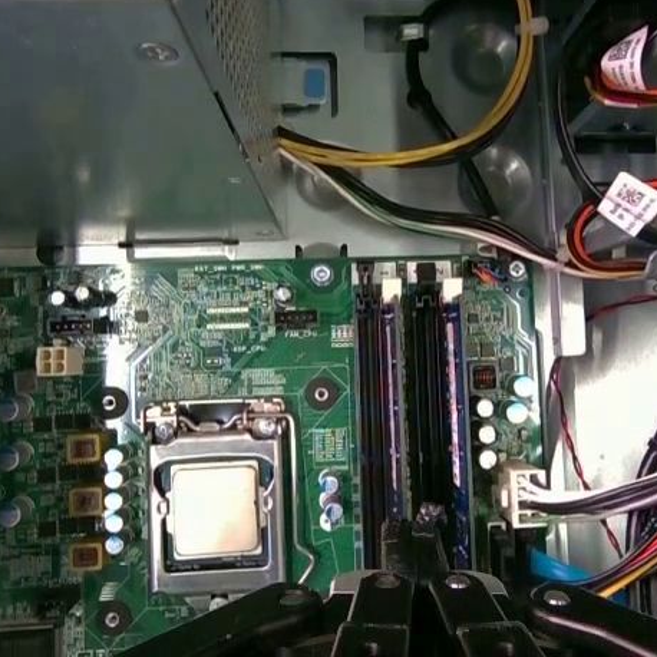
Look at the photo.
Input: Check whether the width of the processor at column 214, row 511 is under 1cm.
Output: Nope.
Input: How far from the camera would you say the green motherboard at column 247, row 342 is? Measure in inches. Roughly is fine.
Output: Around 8in.
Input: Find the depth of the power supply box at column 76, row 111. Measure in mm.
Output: Around 99mm.
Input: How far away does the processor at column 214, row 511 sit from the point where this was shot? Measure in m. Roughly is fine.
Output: Around 0.20m.
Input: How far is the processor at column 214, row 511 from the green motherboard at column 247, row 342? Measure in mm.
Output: Around 60mm.
